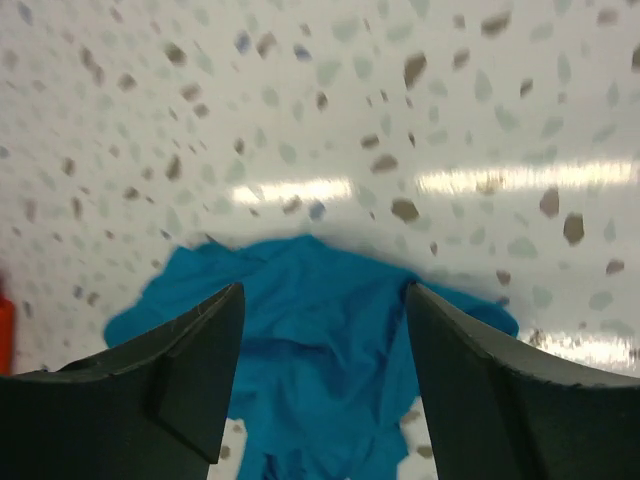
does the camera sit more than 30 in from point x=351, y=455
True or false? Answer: False.
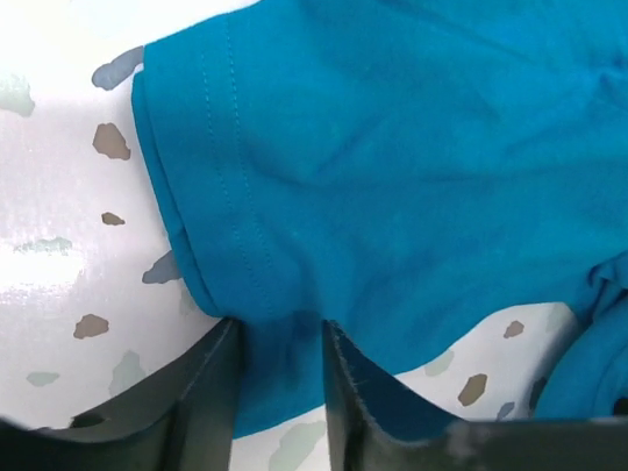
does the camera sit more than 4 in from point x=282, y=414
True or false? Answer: True.
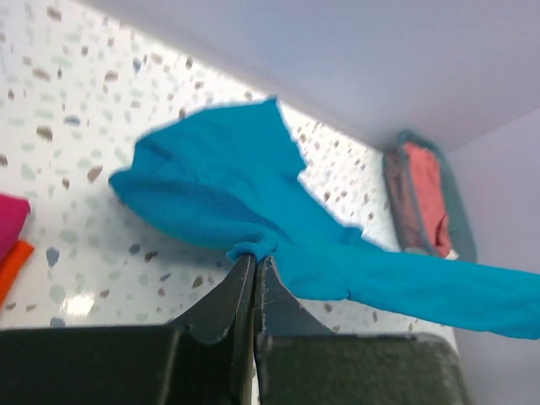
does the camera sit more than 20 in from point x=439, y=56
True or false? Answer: True.
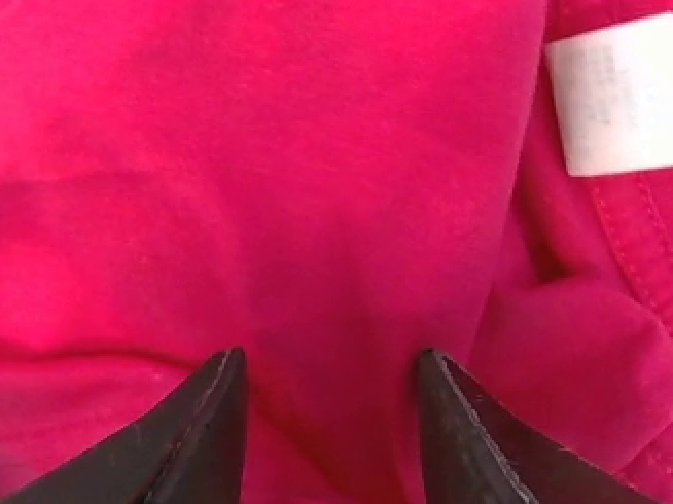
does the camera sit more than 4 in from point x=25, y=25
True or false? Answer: True.
